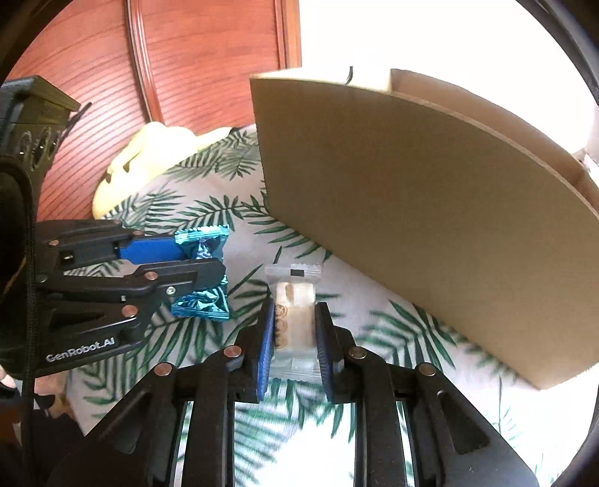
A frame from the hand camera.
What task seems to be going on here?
Two grippers seem to be handling small wrapped packets beside a cardboard box.
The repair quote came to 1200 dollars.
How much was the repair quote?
1200 dollars
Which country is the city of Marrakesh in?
Marrakesh is in Morocco.
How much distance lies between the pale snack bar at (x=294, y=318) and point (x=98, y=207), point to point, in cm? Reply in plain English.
Somewhere around 59.7 cm.
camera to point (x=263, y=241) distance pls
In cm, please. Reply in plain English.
The camera is 18.4 cm from point (x=263, y=241).
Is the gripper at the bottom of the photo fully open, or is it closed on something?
It is closed on a small clear-wrapped item.
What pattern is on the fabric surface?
Green palm-like leaves on white
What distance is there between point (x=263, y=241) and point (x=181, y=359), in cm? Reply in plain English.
Close to 10.9 cm.
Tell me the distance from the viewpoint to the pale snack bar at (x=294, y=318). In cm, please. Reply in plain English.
I'd estimate 10.8 cm.
